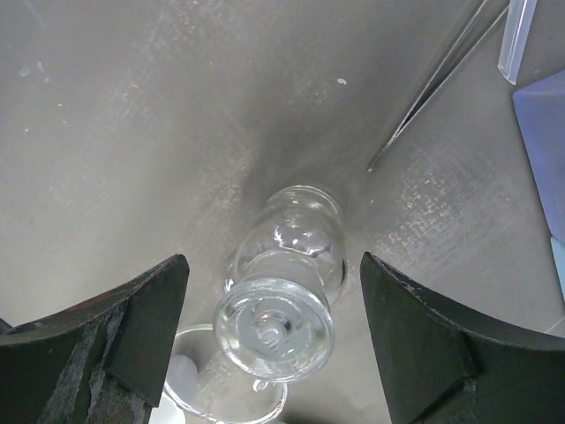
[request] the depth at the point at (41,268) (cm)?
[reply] roughly 23.2 cm
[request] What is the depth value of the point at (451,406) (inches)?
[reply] roughly 2.9 in
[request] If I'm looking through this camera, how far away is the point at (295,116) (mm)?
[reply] roughly 168 mm
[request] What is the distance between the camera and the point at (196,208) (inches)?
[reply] roughly 7.7 in
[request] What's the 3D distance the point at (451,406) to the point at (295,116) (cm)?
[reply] roughly 13.3 cm
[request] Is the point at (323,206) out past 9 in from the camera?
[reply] no
